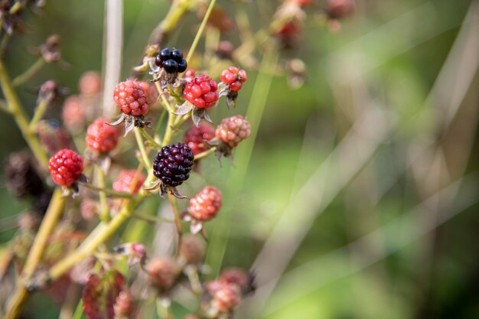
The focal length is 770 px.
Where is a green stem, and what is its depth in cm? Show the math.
Location: (102, 195)
Opposite edges: (99, 166), (105, 222)
Span in the image = √((105 − 99)² + (222 − 166)²) = 56 px
True span ≈ 2.2 cm
Distance = focal length × true span / span in the image = 770 × 2.2 / 56 = 30.3 cm
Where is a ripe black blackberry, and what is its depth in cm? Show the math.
Location: (173, 167)
Opposite edges: (163, 194), (180, 143)
Span in the image = √((180 − 163)² + (194 − 143)²) = 54 px
True span ≈ 1.8 cm
Distance = focal length × true span / span in the image = 770 × 1.8 / 54 = 25.7 cm
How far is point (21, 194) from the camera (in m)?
0.363
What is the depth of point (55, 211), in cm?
33.1
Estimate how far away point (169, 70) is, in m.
0.261
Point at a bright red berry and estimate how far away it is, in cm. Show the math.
Location: (66, 167)
Opposite edges: (58, 183), (73, 151)
Span in the image = √((73 − 58)² + (183 − 151)²) = 35 px
True span ≈ 1.3 cm
Distance = focal length × true span / span in the image = 770 × 1.3 / 35 = 28.6 cm
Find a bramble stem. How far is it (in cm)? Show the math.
Location: (93, 240)
Opposite edges: (50, 278), (139, 200)
Span in the image = √((139 − 50)² + (278 − 200)²) = 118 px
True span ≈ 4.7 cm
Distance = focal length × true span / span in the image = 770 × 4.7 / 118 = 30.7 cm
